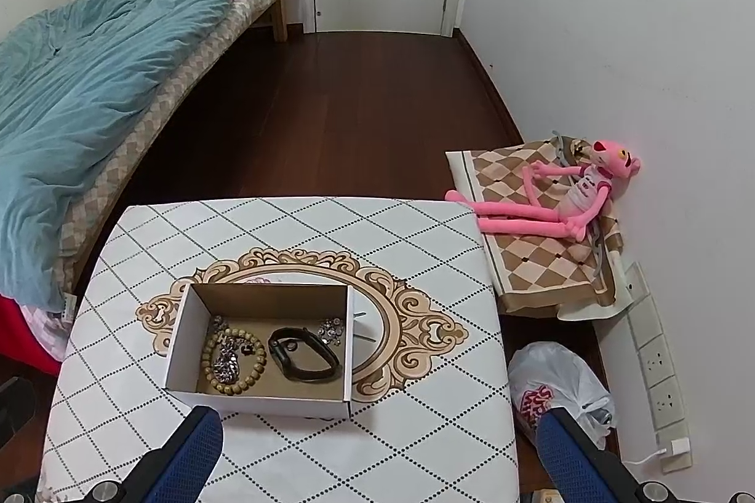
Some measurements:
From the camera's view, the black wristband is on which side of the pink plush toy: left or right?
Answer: Left
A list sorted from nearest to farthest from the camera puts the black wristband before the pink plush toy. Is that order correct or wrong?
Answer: Correct
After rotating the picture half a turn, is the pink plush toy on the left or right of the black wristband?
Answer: Left
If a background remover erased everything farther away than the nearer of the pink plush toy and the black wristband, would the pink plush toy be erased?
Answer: Yes
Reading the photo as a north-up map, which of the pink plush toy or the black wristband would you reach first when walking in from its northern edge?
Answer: The pink plush toy
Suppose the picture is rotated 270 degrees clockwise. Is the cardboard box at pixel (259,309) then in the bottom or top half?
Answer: Bottom
